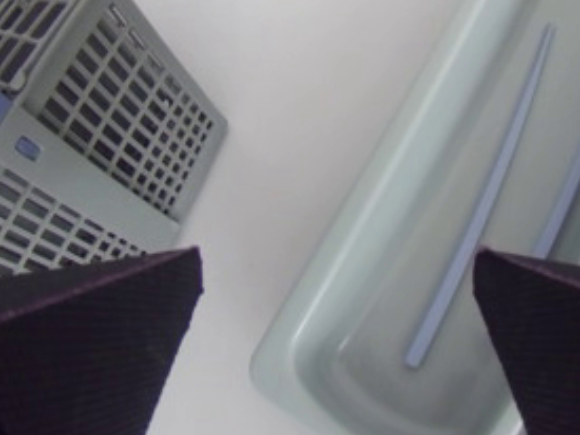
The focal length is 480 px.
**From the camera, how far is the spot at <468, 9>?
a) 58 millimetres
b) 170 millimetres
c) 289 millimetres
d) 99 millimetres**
b

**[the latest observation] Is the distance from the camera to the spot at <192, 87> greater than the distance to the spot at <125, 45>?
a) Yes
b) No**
a

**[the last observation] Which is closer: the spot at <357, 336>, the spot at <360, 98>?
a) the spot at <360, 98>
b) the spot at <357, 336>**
b

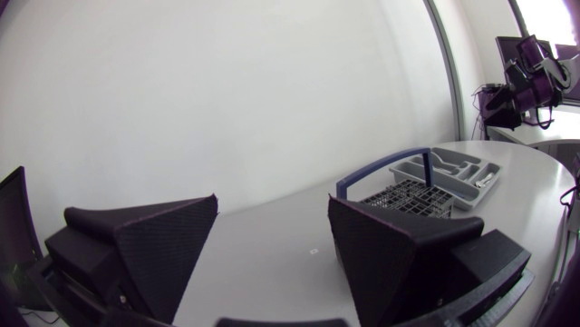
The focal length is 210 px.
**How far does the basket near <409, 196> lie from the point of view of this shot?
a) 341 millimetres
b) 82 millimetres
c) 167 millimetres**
a

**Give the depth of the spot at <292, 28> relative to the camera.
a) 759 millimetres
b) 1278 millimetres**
a

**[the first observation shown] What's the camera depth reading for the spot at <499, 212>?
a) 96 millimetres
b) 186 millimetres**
b

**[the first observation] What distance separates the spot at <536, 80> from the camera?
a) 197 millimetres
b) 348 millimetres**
a

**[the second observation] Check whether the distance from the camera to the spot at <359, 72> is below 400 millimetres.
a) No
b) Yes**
a

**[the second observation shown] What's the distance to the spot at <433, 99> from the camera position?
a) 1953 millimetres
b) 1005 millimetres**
b

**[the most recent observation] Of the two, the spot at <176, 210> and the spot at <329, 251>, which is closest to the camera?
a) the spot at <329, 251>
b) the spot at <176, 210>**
b

